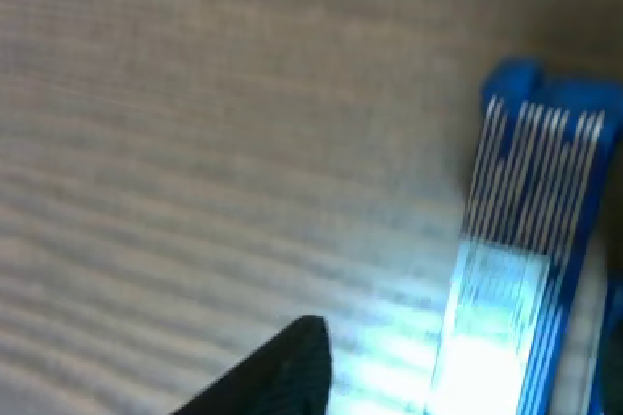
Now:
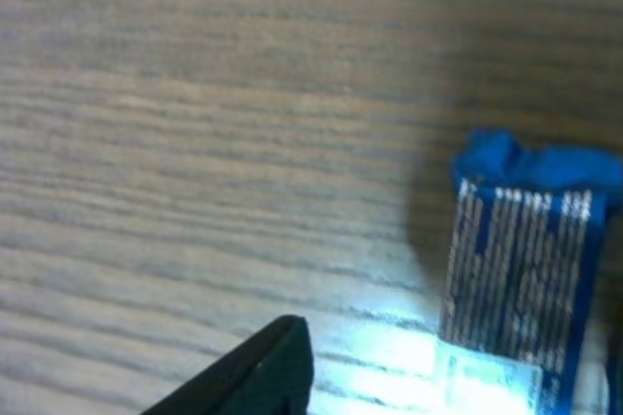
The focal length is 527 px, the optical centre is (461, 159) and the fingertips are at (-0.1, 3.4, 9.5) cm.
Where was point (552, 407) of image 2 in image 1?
[555, 299]
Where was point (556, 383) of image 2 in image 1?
[561, 274]
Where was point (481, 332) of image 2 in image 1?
[498, 231]
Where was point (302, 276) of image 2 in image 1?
[340, 185]
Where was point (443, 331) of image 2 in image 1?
[465, 228]
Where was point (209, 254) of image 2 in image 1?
[257, 163]
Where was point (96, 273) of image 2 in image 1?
[154, 174]
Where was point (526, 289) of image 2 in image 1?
[540, 197]
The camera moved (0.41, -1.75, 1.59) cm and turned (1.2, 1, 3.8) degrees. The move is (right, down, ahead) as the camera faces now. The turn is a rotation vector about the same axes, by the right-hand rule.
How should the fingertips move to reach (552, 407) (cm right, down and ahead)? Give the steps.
Same point in image 1: (555, 299)
Lens distortion: small
With the camera's turn undone = (555, 299) rotated by (-1.2, -1, -3.8) degrees = (555, 304)
Parallax in y = 304 - 407 = -103 px
Pixels from centre = 304 - 159 = 145 px
Depth = (focal length · move down - pixels from centre · move ahead) / parallax = (527 · (-1.75) - 145 · 1.59) / (-103) = (-922.25 - 230.55) / (-103) = -1152.8 / (-103) = 11.2 cm
Right of the camera = (x - centre x) · depth / focal length = (552 - 461) · 11.2 / 527 = 1.9 cm
Down from the camera = (y - centre y) · depth / focal length = (407 - 159) · 11.2 / 527 = 5.3 cm
From the fingertips = (right, down, depth) - fingertips = (1.9, 5.3, 11.2) - (-0.1, 3.4, 9.5) = (2.0, 1.9, 1.7) cm
Would the fingertips close on that exact spot? no
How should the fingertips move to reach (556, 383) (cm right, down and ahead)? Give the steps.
Same point in image 1: (561, 274)
Lens distortion: small
With the camera's turn undone = (561, 274) rotated by (-1.2, -1, -3.8) degrees = (560, 279)
Parallax in y = 279 - 383 = -104 px
Pixels from centre = 279 - 159 = 120 px
Depth = (focal length · move down - pixels from centre · move ahead) / parallax = (527 · (-1.75) - 120 · 1.59) / (-104) = (-922.25 - 190.8) / (-104) = -1113.05 / (-104) = 10.7 cm
Right of the camera = (x - centre x) · depth / focal length = (556 - 461) · 10.7 / 527 = 1.9 cm
Down from the camera = (y - centre y) · depth / focal length = (383 - 159) · 10.7 / 527 = 4.5 cm
From the fingertips = (right, down, depth) - fingertips = (1.9, 4.5, 10.7) - (-0.1, 3.4, 9.5) = (2.0, 1.1, 1.2) cm
Would the fingertips close on that exact spot? maybe
